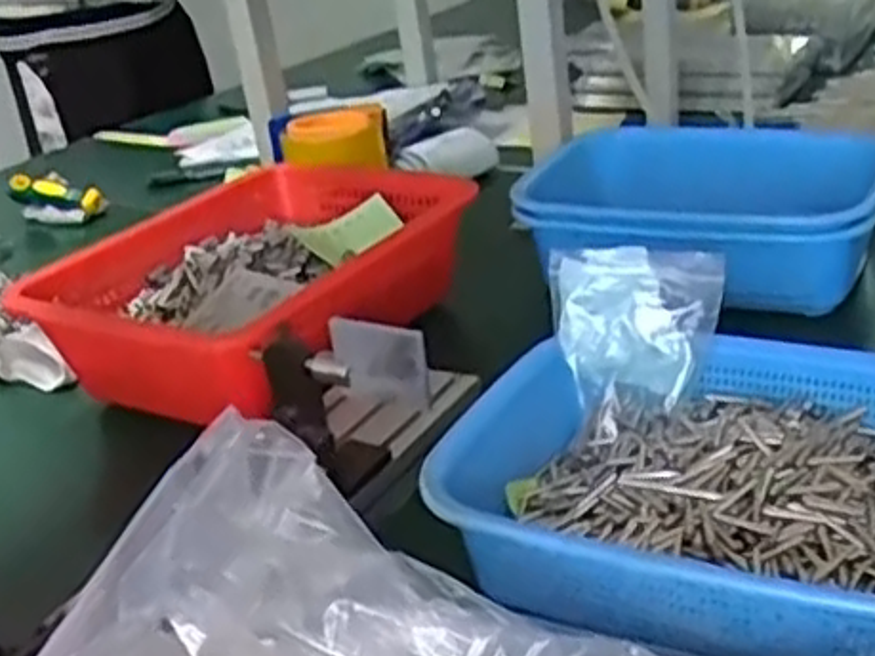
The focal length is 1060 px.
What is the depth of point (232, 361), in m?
0.765
